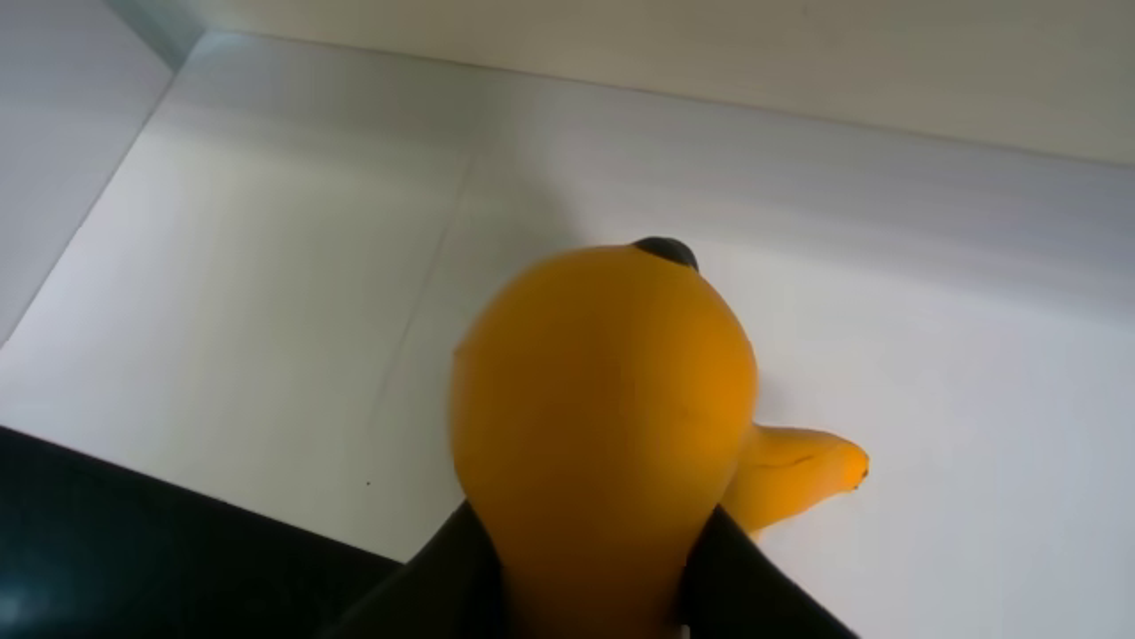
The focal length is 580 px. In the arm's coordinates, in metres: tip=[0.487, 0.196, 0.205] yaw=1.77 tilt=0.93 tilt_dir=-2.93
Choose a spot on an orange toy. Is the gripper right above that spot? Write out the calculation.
Orange toy: pixel (603, 426)
Going straight down, the gripper lands at: (556, 533)
Offset right in the image ≈ 0.008 m
Offset up in the image ≈ 0.010 m
Image right, in the arm's axes = (cos(yaw), sin(yaw)) = (cos(1.77), sin(1.77)) = (-0.198, 0.980)
Image up, in the arm's axes = (-sin(yaw), cos(yaw)) = (-0.980, -0.198)
Move = offset right * image right + offset up * image up = 0.008 * (-0.198, 0.980) + 0.010 * (-0.980, -0.198) = (-0.011, 0.006) m
Goal = tip + move = (0.487, 0.196) + (-0.011, 0.006) = (0.476, 0.202) m
Distance to move = sqrt((-0.011)^2 + 0.006^2) = 0.013 m
Lined up (within 0.02 m)? 0.013 < 0.02, so yes
